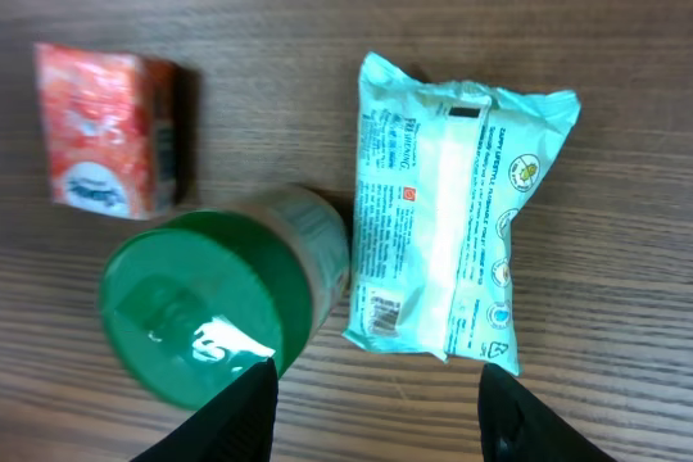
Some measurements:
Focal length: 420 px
Is the red snack packet seen at 105,90's width under 2.6 cm?
A) No B) Yes
A
The red snack packet seen at 105,90 or the green-lidded jar seen at 225,281, farther from camera?
A) the green-lidded jar B) the red snack packet
B
Quick one: depth of the teal packet seen at 462,139?
A) 30.6 cm B) 65.2 cm C) 138.5 cm D) 14.4 cm
D
